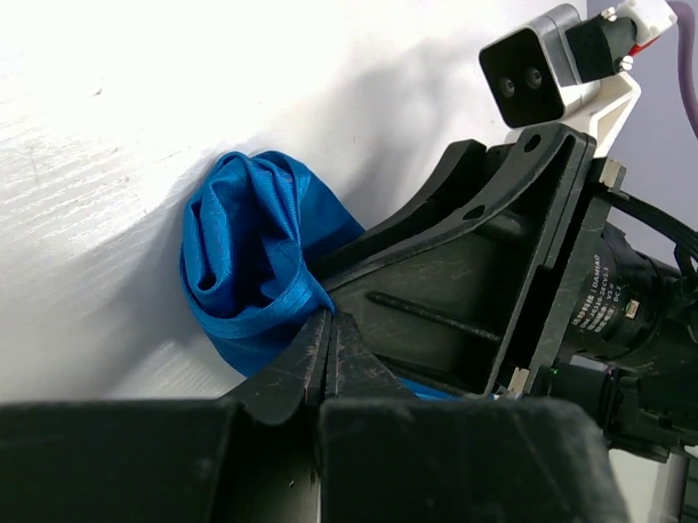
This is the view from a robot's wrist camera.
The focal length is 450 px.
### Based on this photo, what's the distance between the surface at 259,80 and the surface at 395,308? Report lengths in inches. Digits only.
4.0

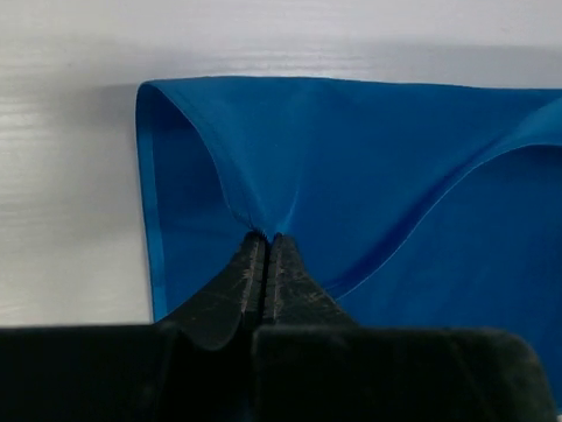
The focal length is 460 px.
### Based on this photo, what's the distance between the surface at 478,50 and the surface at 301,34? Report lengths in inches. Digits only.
5.8

